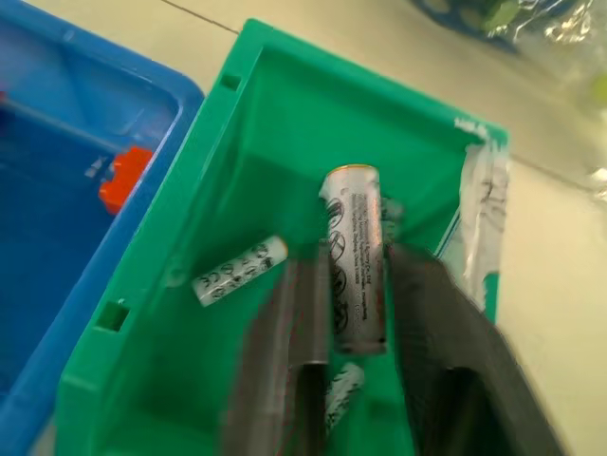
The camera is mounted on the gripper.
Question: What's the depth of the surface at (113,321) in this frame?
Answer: Roughly 8.8 cm.

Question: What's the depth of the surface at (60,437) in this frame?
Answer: Roughly 8.7 cm.

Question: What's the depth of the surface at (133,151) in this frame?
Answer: Roughly 16.5 cm.

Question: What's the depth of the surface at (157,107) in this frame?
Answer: Roughly 14.7 cm.

